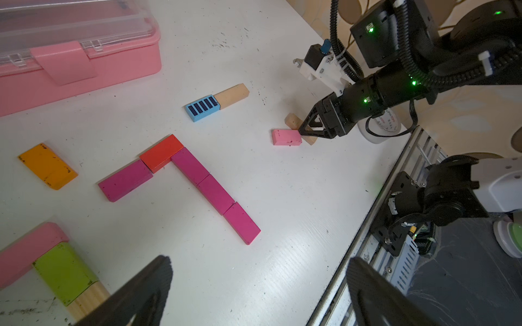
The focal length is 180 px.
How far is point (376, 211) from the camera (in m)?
0.388
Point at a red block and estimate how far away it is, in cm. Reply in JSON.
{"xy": [161, 152], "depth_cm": 28.5}
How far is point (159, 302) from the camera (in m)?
0.085
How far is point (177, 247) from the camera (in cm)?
25.8
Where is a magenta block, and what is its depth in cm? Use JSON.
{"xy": [126, 181], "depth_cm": 25.8}
